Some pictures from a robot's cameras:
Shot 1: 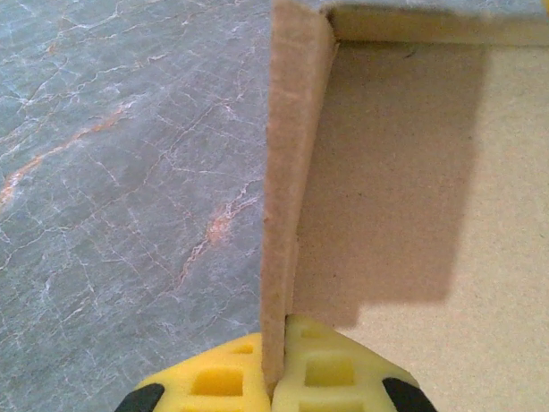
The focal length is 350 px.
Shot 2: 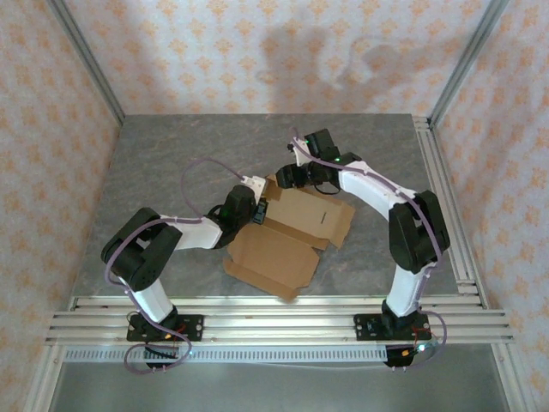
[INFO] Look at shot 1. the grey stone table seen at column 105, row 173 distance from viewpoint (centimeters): 18.9
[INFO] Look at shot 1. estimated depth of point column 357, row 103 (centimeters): 17.8
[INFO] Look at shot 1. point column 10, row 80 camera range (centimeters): 22.4
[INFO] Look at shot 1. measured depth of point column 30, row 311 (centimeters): 15.0
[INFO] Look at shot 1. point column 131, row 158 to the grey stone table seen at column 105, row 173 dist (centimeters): 1.6
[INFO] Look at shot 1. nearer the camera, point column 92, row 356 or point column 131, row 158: point column 92, row 356
